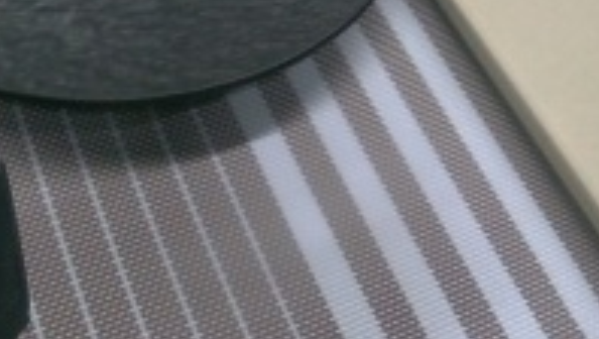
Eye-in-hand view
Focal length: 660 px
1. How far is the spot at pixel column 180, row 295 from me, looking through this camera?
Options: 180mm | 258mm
180mm
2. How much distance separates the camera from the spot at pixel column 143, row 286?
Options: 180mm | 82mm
180mm
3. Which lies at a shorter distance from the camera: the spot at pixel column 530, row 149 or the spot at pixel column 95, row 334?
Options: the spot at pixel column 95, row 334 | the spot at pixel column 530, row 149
the spot at pixel column 95, row 334
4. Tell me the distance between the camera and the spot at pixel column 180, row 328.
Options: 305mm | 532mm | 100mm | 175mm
175mm
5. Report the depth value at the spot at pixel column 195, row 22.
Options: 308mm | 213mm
213mm
